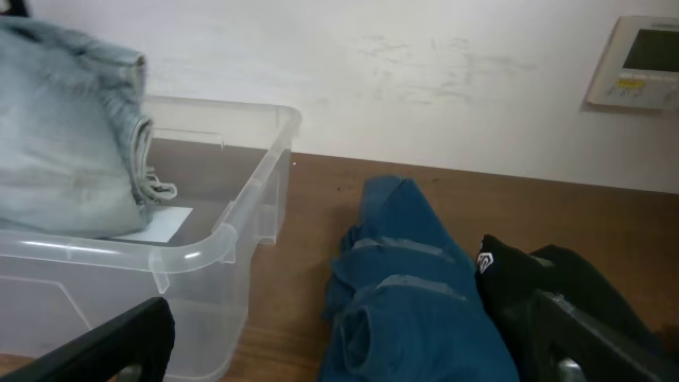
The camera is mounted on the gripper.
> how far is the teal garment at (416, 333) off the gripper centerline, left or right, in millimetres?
Looks like 46 mm right.
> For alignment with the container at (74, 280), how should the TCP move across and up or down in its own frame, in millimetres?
The sideways and vertical offset from the gripper's axis to the container at (74, 280) is 153 mm left and 59 mm down.
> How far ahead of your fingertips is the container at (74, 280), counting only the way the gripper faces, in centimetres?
8.6 cm from the fingertips.
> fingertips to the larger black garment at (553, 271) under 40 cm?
yes
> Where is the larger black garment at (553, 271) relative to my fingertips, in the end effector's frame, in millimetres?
It's 192 mm right, 122 mm down and 177 mm forward in the gripper's frame.
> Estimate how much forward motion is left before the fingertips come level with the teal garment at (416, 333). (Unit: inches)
3.0 in or so.
